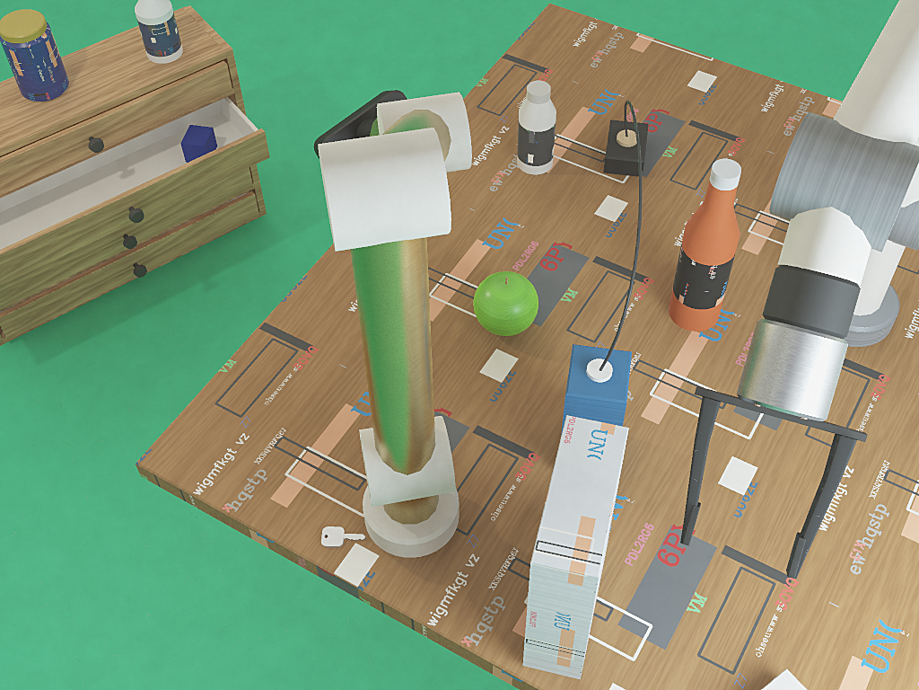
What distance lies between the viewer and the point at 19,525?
201.2 centimetres

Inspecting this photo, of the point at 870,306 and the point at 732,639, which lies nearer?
the point at 732,639

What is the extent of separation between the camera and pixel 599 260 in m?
1.413

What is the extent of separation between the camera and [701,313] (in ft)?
4.317

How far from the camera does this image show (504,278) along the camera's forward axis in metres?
1.306

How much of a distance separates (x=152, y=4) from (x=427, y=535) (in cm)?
130.1

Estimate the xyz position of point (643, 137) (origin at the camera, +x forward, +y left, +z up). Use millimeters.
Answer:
(1510, -245, 275)

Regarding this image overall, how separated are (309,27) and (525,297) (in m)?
1.820

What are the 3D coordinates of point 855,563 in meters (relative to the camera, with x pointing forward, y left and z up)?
(1.153, -0.401, -0.221)

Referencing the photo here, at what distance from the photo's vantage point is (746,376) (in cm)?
83.5

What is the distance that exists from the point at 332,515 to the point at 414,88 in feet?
5.687

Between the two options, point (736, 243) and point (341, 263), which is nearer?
point (736, 243)

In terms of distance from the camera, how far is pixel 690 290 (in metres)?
1.292

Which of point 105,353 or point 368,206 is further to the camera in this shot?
point 105,353

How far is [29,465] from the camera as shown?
208.8 cm

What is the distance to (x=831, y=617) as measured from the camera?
1118 mm

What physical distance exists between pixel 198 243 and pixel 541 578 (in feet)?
5.355
